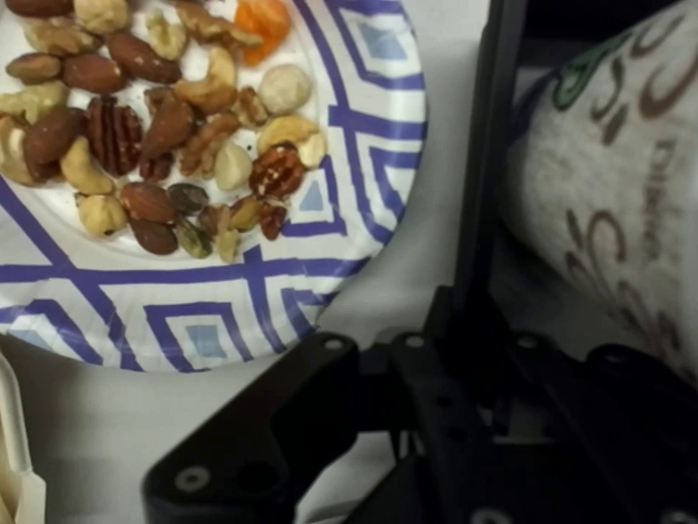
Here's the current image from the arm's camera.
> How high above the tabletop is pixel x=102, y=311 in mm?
27 millimetres.
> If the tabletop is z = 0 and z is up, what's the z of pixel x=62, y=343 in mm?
37 millimetres.
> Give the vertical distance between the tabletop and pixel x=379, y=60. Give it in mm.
31 millimetres.
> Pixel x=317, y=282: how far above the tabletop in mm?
33 millimetres.
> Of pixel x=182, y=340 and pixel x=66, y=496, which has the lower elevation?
Pixel x=66, y=496.
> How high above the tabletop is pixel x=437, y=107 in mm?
0 millimetres.
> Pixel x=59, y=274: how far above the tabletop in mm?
22 millimetres.
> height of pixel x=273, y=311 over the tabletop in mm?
33 millimetres.
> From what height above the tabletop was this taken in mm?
182 millimetres.
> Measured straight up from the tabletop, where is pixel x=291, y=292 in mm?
30 millimetres.
